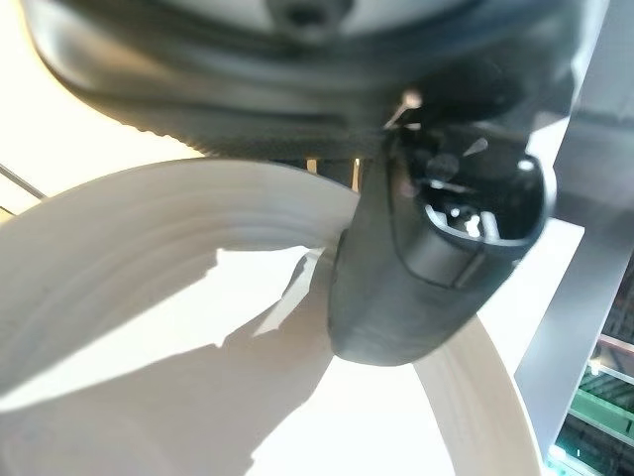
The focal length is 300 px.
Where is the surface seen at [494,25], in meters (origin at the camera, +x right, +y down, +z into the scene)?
(0.027, -0.037, 0.049)

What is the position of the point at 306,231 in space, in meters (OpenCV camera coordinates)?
(-0.009, -0.008, 0.113)

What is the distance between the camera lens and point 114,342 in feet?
0.313

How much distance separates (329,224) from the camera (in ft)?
0.365

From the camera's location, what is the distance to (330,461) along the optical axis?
10.0cm

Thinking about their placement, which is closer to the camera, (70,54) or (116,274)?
(70,54)

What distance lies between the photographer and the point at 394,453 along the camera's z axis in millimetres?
106

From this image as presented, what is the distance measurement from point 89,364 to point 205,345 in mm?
32

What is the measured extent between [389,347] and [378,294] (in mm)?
20

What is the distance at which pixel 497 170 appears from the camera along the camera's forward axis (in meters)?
0.062

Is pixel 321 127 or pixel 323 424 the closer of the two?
pixel 321 127

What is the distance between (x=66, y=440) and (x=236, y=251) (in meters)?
0.070

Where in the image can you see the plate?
(178,337)

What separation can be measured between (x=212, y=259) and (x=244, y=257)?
0.011 meters

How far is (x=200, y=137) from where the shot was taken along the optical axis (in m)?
0.075

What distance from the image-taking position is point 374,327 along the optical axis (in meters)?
0.080

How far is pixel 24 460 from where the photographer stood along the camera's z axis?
0.084 metres
